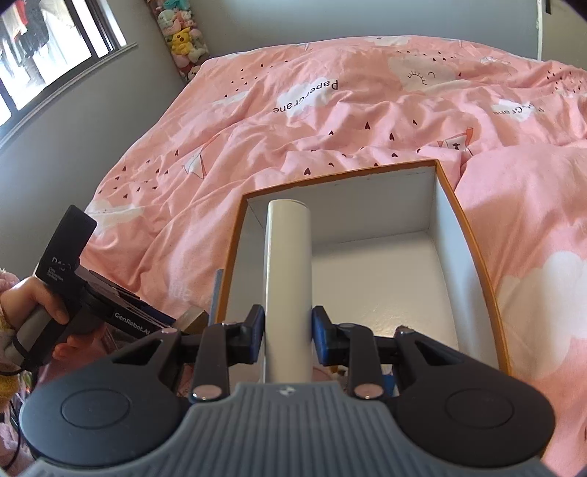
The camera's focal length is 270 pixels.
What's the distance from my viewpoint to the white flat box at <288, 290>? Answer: 0.127 m
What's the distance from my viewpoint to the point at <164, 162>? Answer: 0.591 m
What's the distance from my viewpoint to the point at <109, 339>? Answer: 0.271 m
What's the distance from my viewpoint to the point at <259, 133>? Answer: 0.520 m
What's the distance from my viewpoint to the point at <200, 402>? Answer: 0.052 m
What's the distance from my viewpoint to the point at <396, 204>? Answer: 0.298 m
